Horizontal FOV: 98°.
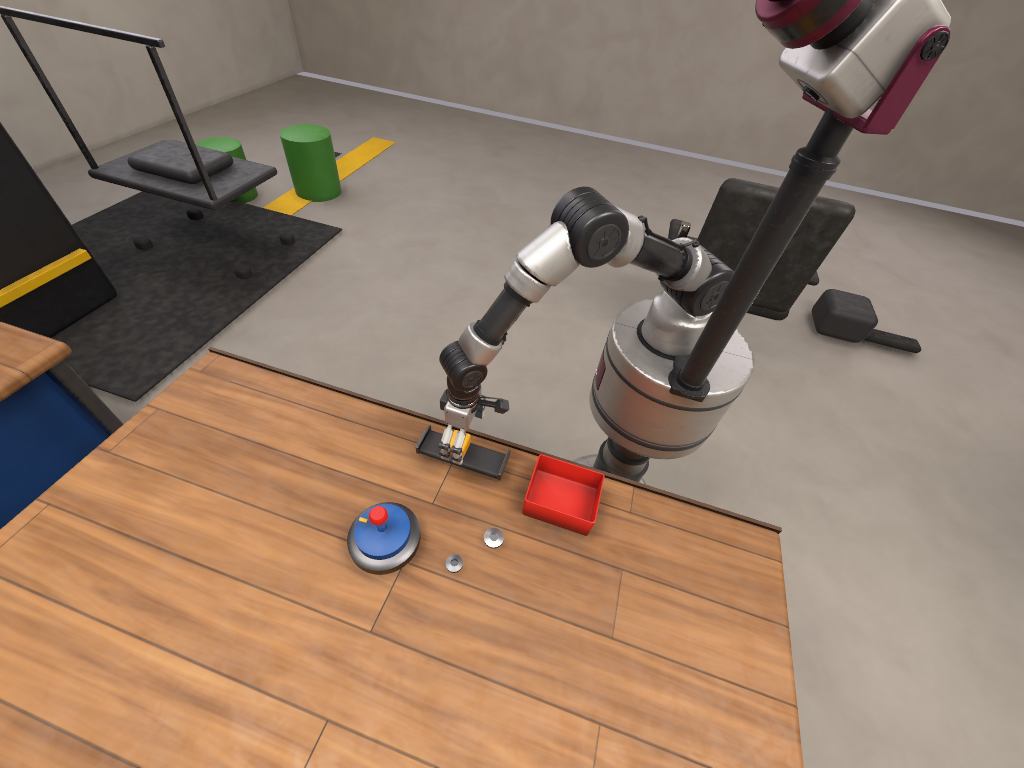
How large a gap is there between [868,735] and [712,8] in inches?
216.89

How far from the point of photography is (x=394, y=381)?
238.1cm

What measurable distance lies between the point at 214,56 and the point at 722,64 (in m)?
5.213

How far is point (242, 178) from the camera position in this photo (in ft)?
8.645

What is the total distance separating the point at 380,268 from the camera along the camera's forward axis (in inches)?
120.16

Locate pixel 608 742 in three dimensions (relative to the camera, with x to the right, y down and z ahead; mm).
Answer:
(165, 614, 762)

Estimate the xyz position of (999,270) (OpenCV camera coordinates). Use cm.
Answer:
(421.4, -98.1, 384.1)

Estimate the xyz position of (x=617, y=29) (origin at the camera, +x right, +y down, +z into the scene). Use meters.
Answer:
(1.075, -3.613, 4.530)

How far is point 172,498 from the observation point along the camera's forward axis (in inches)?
38.51

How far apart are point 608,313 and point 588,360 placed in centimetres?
49.5

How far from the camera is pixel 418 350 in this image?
2.554 m

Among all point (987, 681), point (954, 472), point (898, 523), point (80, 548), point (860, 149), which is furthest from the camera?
point (860, 149)

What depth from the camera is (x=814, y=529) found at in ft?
6.614

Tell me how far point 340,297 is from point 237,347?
0.658 metres

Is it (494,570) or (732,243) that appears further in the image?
(732,243)

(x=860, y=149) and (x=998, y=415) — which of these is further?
(x=860, y=149)

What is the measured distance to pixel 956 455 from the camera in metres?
2.388

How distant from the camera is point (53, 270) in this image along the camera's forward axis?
2224 millimetres

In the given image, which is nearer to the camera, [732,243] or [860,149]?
[732,243]

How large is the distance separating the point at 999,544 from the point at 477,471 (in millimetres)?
2584

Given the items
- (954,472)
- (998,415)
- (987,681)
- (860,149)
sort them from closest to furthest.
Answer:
(987,681), (954,472), (998,415), (860,149)

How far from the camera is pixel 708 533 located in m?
1.037

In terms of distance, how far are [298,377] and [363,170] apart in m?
3.467
